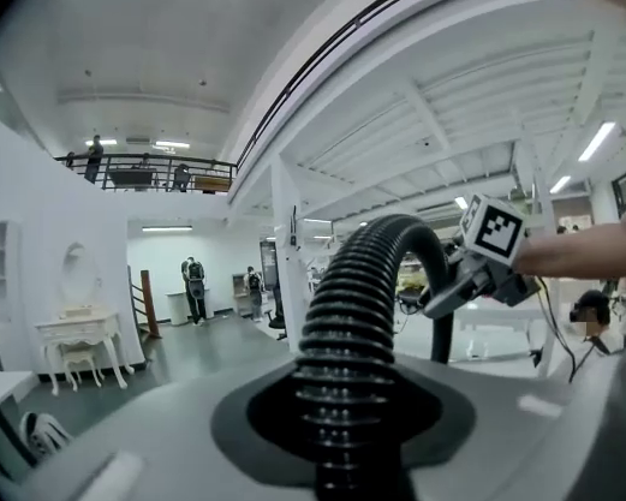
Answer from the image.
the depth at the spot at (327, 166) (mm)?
Approximately 2882 mm.
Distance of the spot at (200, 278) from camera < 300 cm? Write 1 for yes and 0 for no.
0
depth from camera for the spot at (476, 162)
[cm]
The camera is 80.6 cm from the spot at (476, 162).
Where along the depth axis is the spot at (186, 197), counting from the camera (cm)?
367.6 cm or so.
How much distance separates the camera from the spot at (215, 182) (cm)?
About 413.7 cm.
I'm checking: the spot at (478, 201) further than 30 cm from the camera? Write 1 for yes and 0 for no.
0
